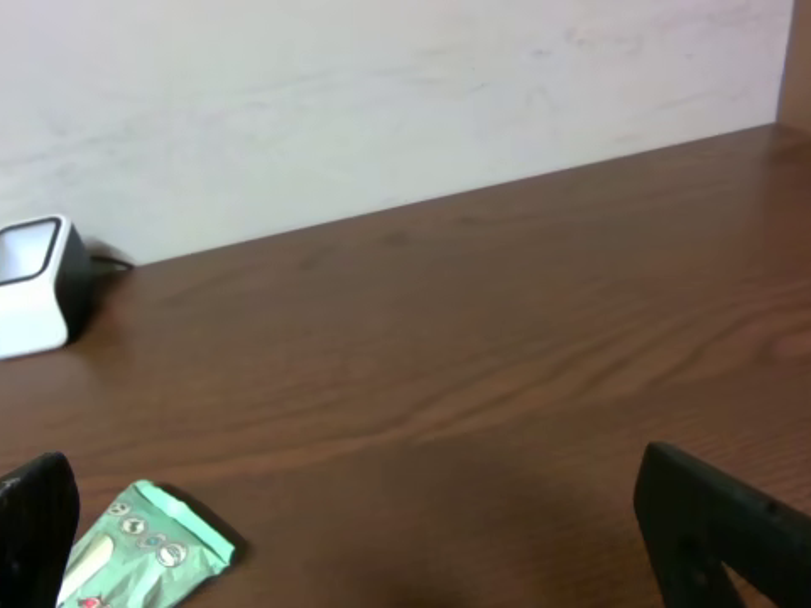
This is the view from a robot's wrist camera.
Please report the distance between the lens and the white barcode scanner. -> Its depth is about 45.3cm.
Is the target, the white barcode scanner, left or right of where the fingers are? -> For the white barcode scanner, it's left.
